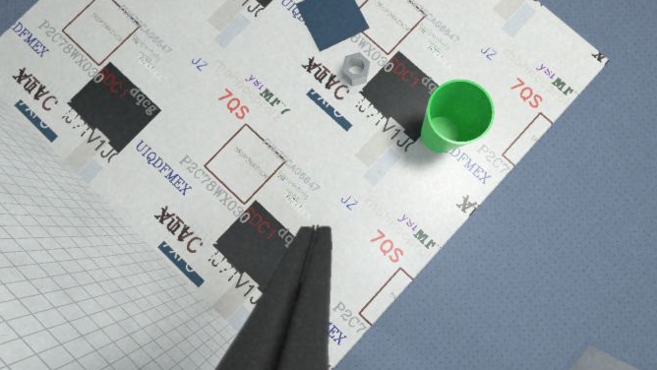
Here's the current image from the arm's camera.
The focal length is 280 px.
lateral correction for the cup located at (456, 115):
16 centimetres right
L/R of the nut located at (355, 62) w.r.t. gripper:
Right
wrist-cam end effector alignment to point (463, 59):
18 centimetres right, 9 centimetres up
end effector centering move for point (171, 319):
20 centimetres left, 20 centimetres down
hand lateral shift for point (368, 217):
3 centimetres right
